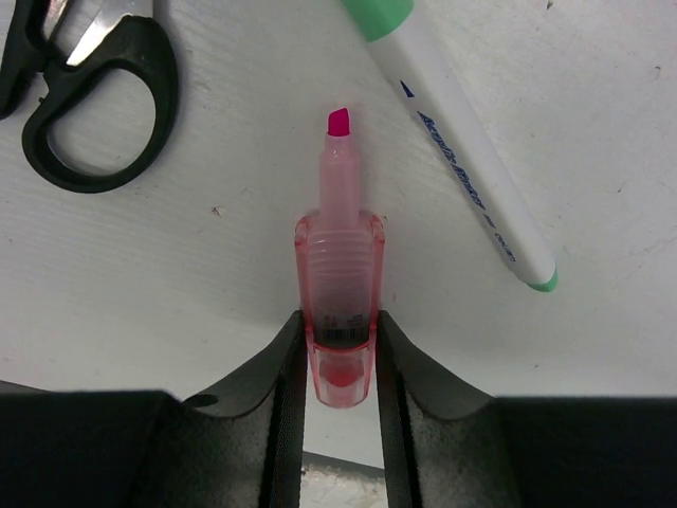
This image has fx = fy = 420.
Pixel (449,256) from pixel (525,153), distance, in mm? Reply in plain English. The actual distance between pixel (449,256) and pixel (525,153) is close to 38 mm.
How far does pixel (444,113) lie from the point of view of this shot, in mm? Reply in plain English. The scene depth at pixel (444,113) is 101 mm.
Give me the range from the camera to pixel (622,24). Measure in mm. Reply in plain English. In camera coordinates, pixel (622,24) has a depth of 96 mm.
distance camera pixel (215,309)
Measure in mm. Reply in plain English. The estimated depth of pixel (215,309) from the camera is 146 mm.
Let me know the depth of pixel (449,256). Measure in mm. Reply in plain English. The scene depth at pixel (449,256) is 135 mm.
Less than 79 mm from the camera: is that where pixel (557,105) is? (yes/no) No.
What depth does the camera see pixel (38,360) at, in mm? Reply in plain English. The distance between the lens and pixel (38,360) is 160 mm.
